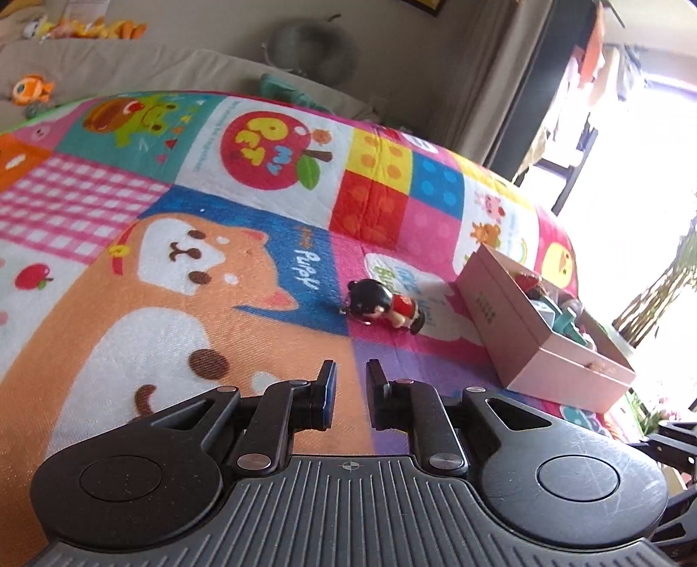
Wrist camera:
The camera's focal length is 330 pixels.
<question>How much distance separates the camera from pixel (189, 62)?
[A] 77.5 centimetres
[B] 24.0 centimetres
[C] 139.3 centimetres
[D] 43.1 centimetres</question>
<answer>A</answer>
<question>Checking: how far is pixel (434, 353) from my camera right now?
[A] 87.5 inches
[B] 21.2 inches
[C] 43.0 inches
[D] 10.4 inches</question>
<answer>D</answer>
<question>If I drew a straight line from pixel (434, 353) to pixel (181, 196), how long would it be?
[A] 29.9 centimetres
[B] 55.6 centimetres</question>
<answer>A</answer>
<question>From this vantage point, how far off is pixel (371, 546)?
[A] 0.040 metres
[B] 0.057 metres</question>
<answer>A</answer>
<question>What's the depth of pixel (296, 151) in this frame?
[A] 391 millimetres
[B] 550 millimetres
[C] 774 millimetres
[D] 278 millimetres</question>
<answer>A</answer>
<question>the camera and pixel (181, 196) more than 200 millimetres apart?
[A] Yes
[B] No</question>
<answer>A</answer>
